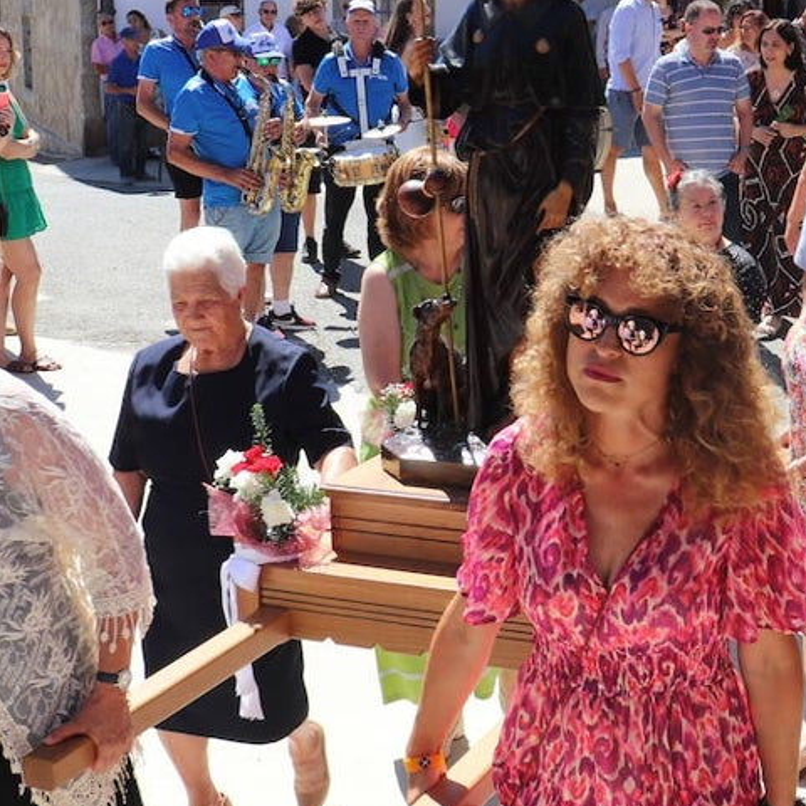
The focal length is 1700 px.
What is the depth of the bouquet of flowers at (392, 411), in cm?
471.9
